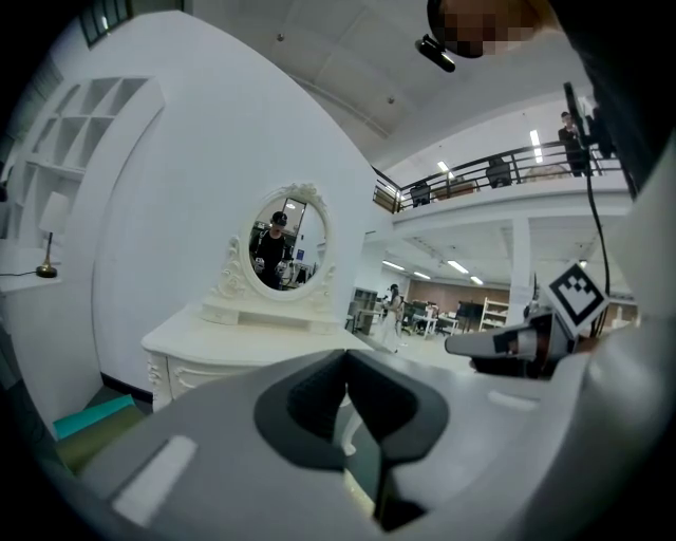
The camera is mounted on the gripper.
Between pixel [313, 305] and the dressing table located at [247, 341], the more distant from the lens is pixel [313, 305].
Of pixel [340, 223] and pixel [440, 148], the more distant from the viewpoint is pixel [440, 148].
The distance separating pixel [397, 255] and the dressing table located at [247, 341] is roughly 208.5 inches.
From the lens, pixel [397, 255] is about 206.7 inches away.
